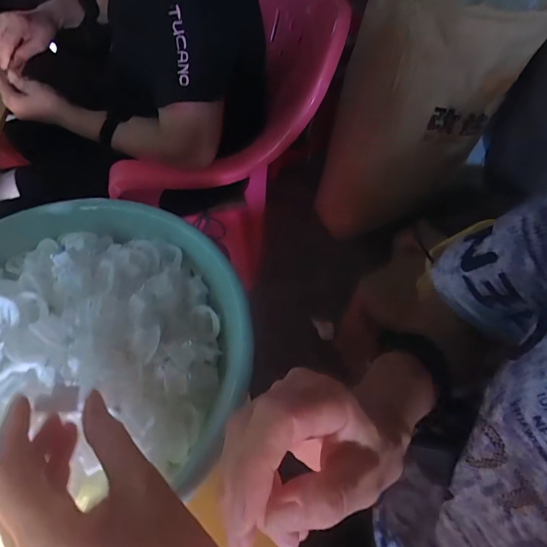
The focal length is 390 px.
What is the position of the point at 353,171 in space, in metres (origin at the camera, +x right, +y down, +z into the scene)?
(0.201, -0.266, 1.018)

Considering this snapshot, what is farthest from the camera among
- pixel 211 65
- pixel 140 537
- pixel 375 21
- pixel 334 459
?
pixel 375 21

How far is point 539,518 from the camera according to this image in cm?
25.4

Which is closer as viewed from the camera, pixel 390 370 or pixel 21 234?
pixel 390 370

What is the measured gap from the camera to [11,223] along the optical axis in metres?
0.36

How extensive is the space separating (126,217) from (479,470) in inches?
14.00

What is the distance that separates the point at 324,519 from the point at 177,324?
0.20 meters

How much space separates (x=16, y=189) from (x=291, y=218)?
778 mm

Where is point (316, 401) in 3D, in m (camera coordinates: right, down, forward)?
(0.019, 0.060, 0.198)

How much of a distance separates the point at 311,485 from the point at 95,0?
2.804ft

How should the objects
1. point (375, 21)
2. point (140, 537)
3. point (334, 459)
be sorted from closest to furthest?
point (140, 537) → point (334, 459) → point (375, 21)

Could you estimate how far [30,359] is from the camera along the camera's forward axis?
267 mm

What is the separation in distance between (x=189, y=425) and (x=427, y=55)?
81.3cm

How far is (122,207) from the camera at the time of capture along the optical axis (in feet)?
1.28

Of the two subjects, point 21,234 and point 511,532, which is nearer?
point 511,532

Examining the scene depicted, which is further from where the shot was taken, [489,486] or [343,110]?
[343,110]

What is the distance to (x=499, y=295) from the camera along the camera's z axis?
0.32 meters

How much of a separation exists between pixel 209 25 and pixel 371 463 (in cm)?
68.7

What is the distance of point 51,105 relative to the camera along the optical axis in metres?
0.56

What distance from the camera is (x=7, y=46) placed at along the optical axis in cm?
56.7

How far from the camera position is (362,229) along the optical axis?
3.877 feet

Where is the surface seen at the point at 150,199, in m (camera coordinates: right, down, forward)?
(-0.236, -0.144, 0.723)

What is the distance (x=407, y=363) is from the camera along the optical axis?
32.1cm
